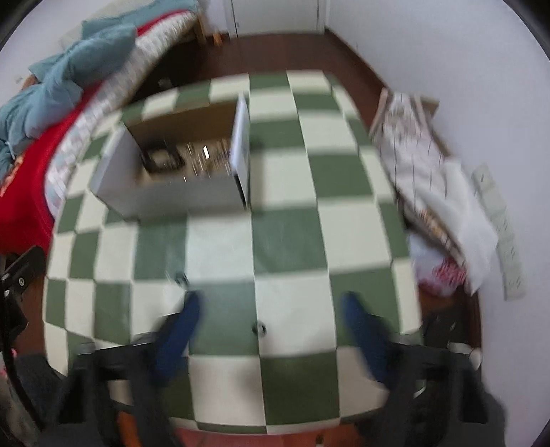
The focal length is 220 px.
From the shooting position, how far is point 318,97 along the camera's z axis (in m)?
0.34

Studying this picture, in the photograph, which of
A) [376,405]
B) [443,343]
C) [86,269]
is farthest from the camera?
[443,343]

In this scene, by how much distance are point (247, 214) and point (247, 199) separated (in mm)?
18

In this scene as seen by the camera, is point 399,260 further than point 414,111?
No

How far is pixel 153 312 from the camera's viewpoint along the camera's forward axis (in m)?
0.21

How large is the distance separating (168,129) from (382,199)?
0.30 meters

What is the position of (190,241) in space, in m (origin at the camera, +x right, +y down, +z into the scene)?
(-0.097, 0.020, 0.239)

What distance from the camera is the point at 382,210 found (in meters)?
0.25

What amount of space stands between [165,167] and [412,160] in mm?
636

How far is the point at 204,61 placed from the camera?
132.3 centimetres

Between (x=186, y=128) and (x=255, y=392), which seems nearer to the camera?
(x=255, y=392)

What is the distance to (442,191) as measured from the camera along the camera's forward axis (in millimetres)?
500

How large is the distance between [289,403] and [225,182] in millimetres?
229

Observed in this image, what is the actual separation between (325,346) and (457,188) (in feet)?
1.84

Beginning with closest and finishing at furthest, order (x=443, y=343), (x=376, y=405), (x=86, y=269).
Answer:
(x=376, y=405) < (x=86, y=269) < (x=443, y=343)

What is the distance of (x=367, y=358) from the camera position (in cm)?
7.0

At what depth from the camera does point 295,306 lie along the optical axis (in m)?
0.21

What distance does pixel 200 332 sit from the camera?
0.648 feet

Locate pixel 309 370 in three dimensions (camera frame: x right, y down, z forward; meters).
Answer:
(0.035, 0.144, 0.179)

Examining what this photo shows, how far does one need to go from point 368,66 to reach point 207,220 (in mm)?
1513

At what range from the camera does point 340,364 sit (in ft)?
0.59

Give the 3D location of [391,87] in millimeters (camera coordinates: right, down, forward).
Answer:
(656, -779, 944)

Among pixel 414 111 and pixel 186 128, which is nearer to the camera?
pixel 186 128
